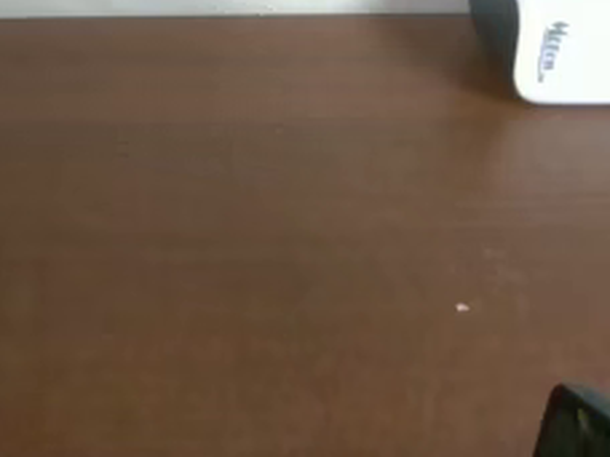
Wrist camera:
In terms of distance to the camera, between the point at (490, 404) and the point at (180, 132) the larger belongs to the point at (180, 132).
For the point at (485, 268) versus the point at (477, 402), the deeper object is the point at (485, 268).
In the depth comparison of the point at (482, 38) and the point at (311, 340), the closer one is the point at (311, 340).
The image puts the point at (608, 340) at a depth of 38 cm.
